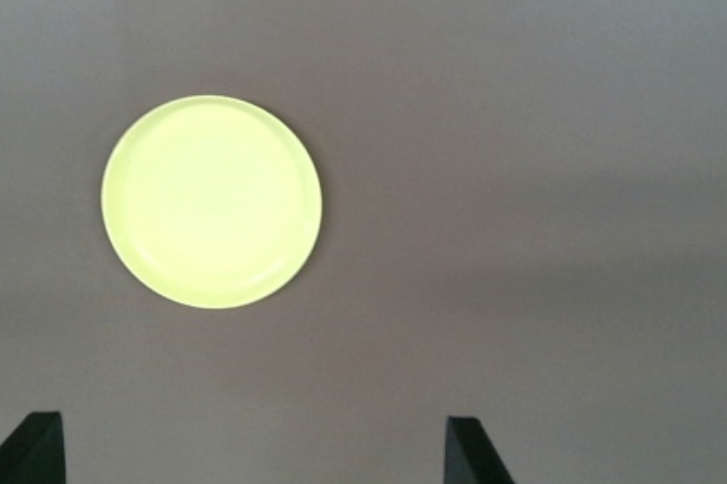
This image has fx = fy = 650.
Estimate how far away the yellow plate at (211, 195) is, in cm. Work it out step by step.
Real size ≈ 18.6 cm
Edges: (103, 201), (320, 201)
Size in the image = 320 - 103 = 217 px
Depth = focal length × real size / size in the image = 650 × 18.6 / 217 = 55.7 cm
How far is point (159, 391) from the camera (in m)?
0.609
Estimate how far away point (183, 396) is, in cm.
60.9
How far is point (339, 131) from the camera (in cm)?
55.1
